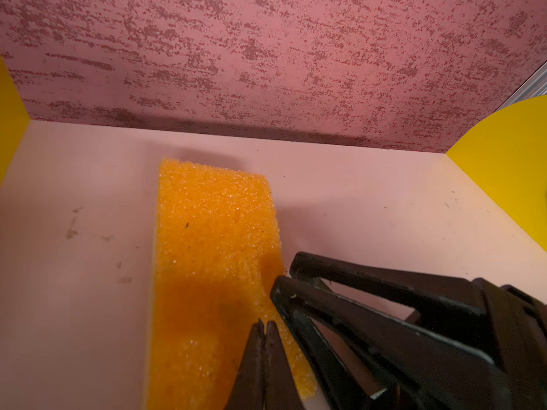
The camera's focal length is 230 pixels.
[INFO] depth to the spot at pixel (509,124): 30 centimeters
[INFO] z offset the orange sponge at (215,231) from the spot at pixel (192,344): 3 centimeters
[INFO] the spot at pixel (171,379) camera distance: 8 centimeters
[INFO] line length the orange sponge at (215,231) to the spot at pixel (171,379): 6 centimeters
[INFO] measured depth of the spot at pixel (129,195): 14 centimeters
